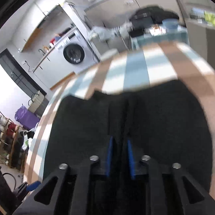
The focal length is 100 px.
Q1. Q: distance between the spot at column 203, row 132 and the black garment at column 163, row 118 in metres?
A1. I get 0.063 m.

Q2. Checking: how far is the spot at column 146, row 45 from my camera right now in metres?
A2. 0.358 m, roughly.

Q3. How much distance lies between the spot at column 146, row 45 and the spot at column 55, row 51, point to point in metres?
A3. Best guess: 2.351 m.

Q4. 0.2 m — is the black garment at column 163, row 118 closer than that to the camera? Yes or no?
A4. yes

Q5. Could you estimate how far the spot at column 203, row 132 is from the camera in metres?
A5. 0.083 m, roughly.

Q6. what's the real distance the spot at column 135, row 88 to the spot at column 193, row 76
I need it in metres.
A6. Around 0.144 m.

Q7. Say how much deeper the spot at column 193, row 76 sits than the spot at column 169, row 129. I need it in metres.
A7. By about 0.040 m.

